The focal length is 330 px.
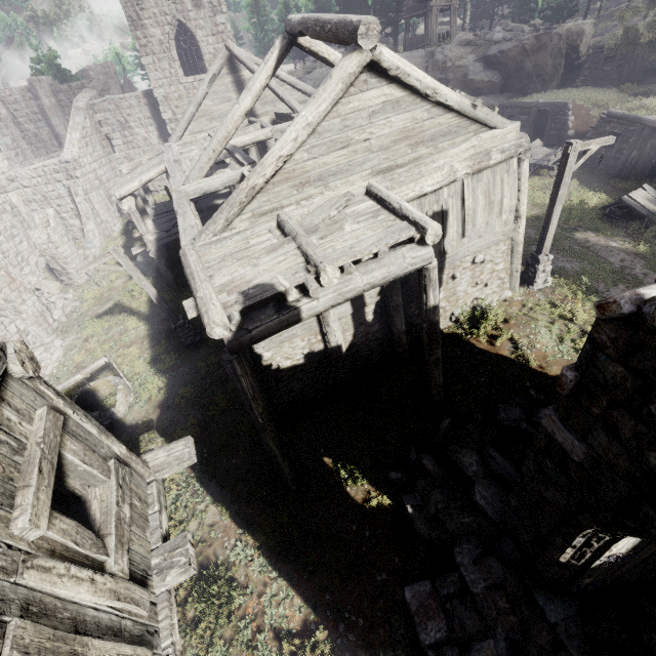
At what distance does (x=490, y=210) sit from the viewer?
9.63 metres

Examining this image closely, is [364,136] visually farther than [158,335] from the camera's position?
No

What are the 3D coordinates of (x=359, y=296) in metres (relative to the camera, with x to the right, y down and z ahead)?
(0.89, -0.89, 9.29)

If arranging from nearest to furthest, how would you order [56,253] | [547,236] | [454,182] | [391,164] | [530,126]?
[391,164] < [454,182] < [547,236] < [56,253] < [530,126]

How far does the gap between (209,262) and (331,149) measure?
3.55m

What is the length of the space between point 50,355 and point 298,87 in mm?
18725

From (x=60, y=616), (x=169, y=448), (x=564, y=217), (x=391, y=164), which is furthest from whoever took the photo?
(x=564, y=217)

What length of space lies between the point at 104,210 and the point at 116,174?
4.73 m

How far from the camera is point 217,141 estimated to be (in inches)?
392

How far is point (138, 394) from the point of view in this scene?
43.1 ft

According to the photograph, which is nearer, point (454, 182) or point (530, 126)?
point (454, 182)

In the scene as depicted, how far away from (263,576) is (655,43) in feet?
112

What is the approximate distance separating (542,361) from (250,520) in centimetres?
960

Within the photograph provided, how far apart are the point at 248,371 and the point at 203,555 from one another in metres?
5.67

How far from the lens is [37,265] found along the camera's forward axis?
22.3 m

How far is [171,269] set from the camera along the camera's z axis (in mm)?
18562

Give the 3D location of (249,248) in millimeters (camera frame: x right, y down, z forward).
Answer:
(-1664, -1686, 6961)

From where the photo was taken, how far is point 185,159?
13.8m

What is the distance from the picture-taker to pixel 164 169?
45.0ft

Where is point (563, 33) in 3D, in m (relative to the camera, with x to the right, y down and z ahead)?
(18.74, -23.47, 26.12)

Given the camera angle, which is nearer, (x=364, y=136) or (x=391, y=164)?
(x=364, y=136)

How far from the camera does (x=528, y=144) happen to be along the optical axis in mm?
8930

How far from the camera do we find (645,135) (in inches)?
639
